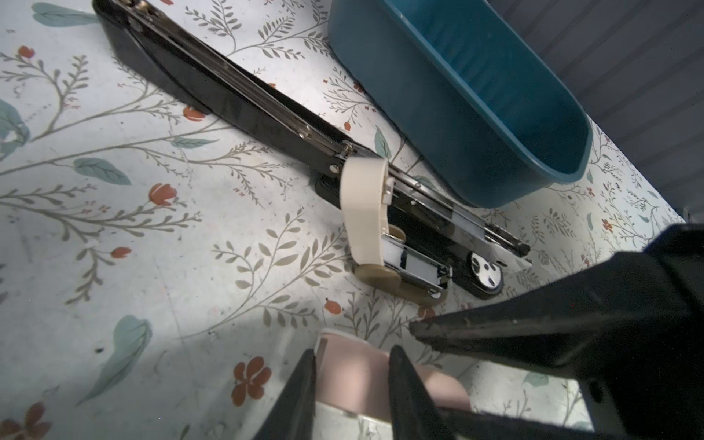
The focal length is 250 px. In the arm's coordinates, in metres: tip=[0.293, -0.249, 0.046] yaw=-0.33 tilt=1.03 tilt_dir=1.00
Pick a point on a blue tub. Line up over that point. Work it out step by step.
Blue tub: pixel (487, 113)
Spot straight below the gripper: (346, 363)
Error right in the image ≈ 0.079 m
Error up in the image ≈ 0.125 m
Image right, in the arm's axes = (cos(yaw), sin(yaw)) = (cos(-0.33), sin(-0.33)) = (0.946, -0.324)
Image up, in the arm's axes = (-sin(yaw), cos(yaw)) = (0.324, 0.946)
Move = error right × image right + error up × image up = 0.079 × (0.946, -0.324) + 0.125 × (0.324, 0.946) = (0.115, 0.093) m
Target = tip + move = (0.293, -0.249) + (0.115, 0.093) = (0.408, -0.156) m
Distance to move = √(0.115² + 0.093²) = 0.148 m
Lined up before the move (within 0.02 m)? 0.148 ≥ 0.02, so no
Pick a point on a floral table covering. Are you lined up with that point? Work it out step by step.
Floral table covering: pixel (177, 277)
Spot straight below the gripper: (346, 363)
Error right in the image ≈ -0.072 m
Error up in the image ≈ 0.032 m
Image right, in the arm's axes = (cos(yaw), sin(yaw)) = (cos(-0.33), sin(-0.33)) = (0.946, -0.324)
Image up, in the arm's axes = (-sin(yaw), cos(yaw)) = (0.324, 0.946)
Move = error right × image right + error up × image up = -0.072 × (0.946, -0.324) + 0.032 × (0.324, 0.946) = (-0.058, 0.054) m
Target = tip + move = (0.293, -0.249) + (-0.058, 0.054) = (0.235, -0.195) m
Distance to move = √((-0.058)² + 0.054²) = 0.079 m
Lined up (within 0.02 m)? 0.079 ≥ 0.02, so no
